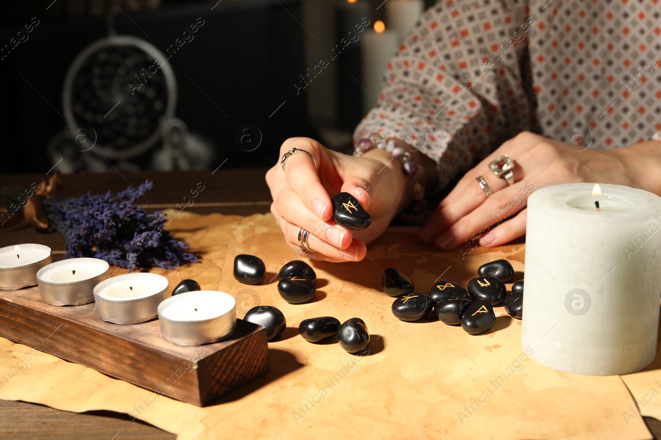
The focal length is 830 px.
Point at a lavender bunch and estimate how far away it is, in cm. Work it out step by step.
Pixel: (117, 230)
Edge pixels: (44, 208), (196, 258)
Size in the image = √((196 - 44)² + (258 - 208)²) = 160 px
Actual size ≈ 9.6 cm
Depth = focal length · actual size / size in the image = 830 · 9.6 / 160 = 49.8 cm
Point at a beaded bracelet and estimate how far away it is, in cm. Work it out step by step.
Pixel: (406, 168)
Edge pixels: (376, 134), (428, 214)
Size in the image = √((428 - 376)² + (214 - 134)²) = 95 px
Actual size ≈ 6.5 cm
Depth = focal length · actual size / size in the image = 830 · 6.5 / 95 = 56.8 cm
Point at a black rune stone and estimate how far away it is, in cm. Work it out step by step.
Pixel: (412, 306)
Edge pixels: (393, 311), (433, 302)
Size in the image = √((433 - 393)² + (311 - 302)²) = 41 px
Actual size ≈ 2.1 cm
Depth = focal length · actual size / size in the image = 830 · 2.1 / 41 = 42.5 cm
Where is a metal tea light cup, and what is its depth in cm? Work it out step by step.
Pixel: (193, 326)
Edge pixels: (158, 322), (235, 313)
Size in the image = √((235 - 158)² + (322 - 313)²) = 78 px
Actual size ≈ 3.4 cm
Depth = focal length · actual size / size in the image = 830 · 3.4 / 78 = 36.2 cm
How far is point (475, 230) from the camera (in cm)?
51.6
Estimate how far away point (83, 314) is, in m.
0.392
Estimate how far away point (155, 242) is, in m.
0.493
